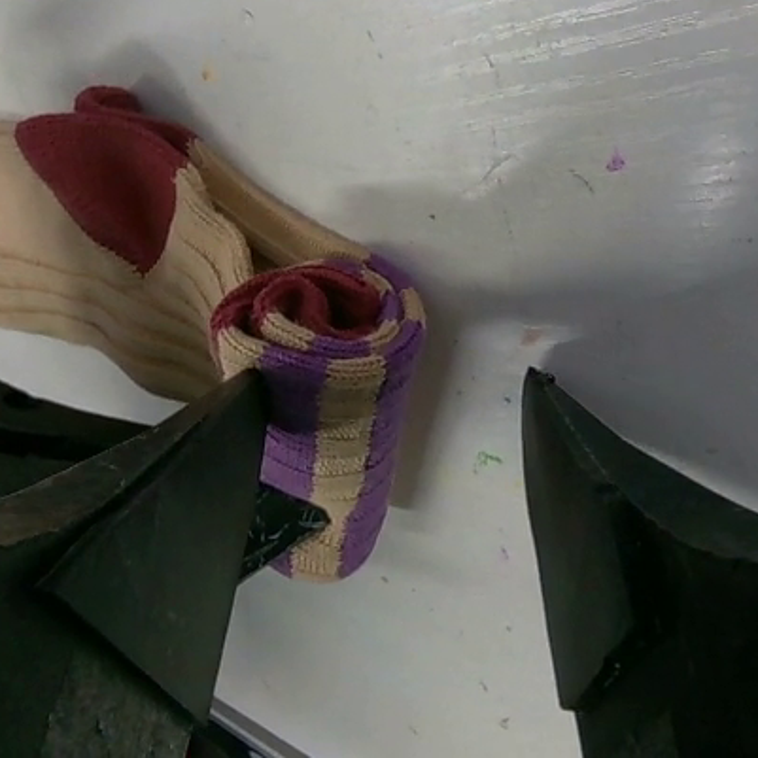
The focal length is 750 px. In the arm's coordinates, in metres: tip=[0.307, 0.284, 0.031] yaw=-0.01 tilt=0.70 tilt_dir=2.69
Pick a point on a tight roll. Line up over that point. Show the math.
Tight roll: at (337, 399)
Where the gripper would land: (391, 392)
Error right in the picture ~ -0.005 m
Error up in the picture ~ 0.002 m
Picture right, in the arm's axes = (cos(yaw), sin(yaw)) = (cos(-0.01), sin(-0.01)) = (1.000, -0.010)
Picture up, in the arm's axes = (-sin(yaw), cos(yaw)) = (0.010, 1.000)
Move = error right * picture right + error up * picture up = -0.005 * (1.000, -0.010) + 0.002 * (0.010, 1.000) = (-0.005, 0.002) m
Target = tip + move = (0.307, 0.284) + (-0.005, 0.002) = (0.302, 0.286) m
Length of the move = sqrt((-0.005)**2 + 0.002**2) = 0.005 m
Lined up before the move (within 0.02 m)? 0.005 < 0.02, so yes
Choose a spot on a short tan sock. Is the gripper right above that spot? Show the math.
Short tan sock: at (46, 276)
Where the gripper would land: (391, 392)
Error right in the picture ~ -0.127 m
Error up in the picture ~ -0.018 m, ignoring height (the point only appears above the landing spot because of the viewpoint)
Picture right, in the arm's axes = (cos(yaw), sin(yaw)) = (cos(-0.01), sin(-0.01)) = (1.000, -0.010)
Picture up, in the arm's axes = (-sin(yaw), cos(yaw)) = (0.010, 1.000)
Move = error right * picture right + error up * picture up = -0.127 * (1.000, -0.010) + (-0.018) * (0.010, 1.000) = (-0.127, -0.017) m
Target = tip + move = (0.307, 0.284) + (-0.127, -0.017) = (0.180, 0.267) m
Length of the move = sqrt((-0.127)**2 + (-0.017)**2) = 0.128 m
Lined up (within 0.02 m)? 0.128 >= 0.02, so no
